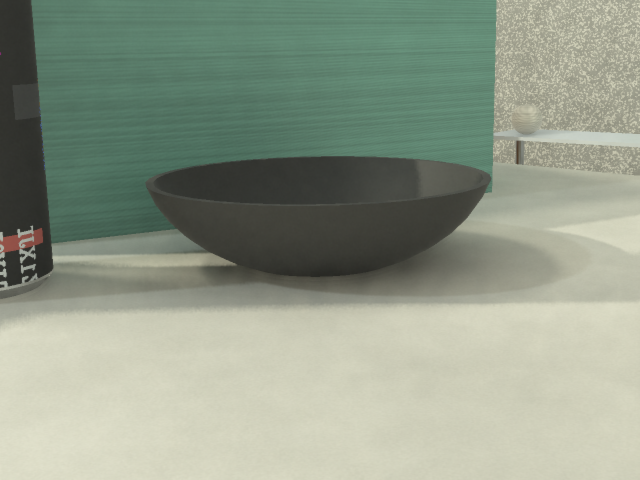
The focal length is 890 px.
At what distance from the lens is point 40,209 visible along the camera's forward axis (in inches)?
12.22

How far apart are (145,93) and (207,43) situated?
0.124ft

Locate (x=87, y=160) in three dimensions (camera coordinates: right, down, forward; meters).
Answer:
(-0.103, -0.035, 0.392)

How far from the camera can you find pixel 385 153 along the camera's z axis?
1.535 feet

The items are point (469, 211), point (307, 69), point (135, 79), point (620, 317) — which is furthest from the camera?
point (307, 69)

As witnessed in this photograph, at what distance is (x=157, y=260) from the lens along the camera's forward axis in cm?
35.6

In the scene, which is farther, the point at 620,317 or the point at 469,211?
the point at 469,211

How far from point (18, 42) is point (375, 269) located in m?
0.15

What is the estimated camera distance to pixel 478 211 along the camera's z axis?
450 mm

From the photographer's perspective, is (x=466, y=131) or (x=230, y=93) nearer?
(x=230, y=93)

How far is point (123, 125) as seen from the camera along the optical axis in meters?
0.40

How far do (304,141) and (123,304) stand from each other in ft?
0.57

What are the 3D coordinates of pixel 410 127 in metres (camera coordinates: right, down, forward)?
(0.048, -0.060, 0.473)

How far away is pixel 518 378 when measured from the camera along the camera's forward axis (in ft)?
0.73

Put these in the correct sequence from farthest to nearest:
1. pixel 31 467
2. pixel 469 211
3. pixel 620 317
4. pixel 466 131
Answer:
pixel 466 131 > pixel 469 211 > pixel 620 317 > pixel 31 467

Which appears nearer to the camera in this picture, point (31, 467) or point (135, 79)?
point (31, 467)

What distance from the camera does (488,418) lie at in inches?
7.85

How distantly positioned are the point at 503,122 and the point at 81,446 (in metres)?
2.88

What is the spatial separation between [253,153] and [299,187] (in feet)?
0.13

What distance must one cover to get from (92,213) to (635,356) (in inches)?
9.84

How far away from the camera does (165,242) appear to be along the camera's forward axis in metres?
0.39

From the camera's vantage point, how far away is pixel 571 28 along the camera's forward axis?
108.24 inches

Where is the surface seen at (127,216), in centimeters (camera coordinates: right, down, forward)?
(-8.8, -1.1, 40.6)
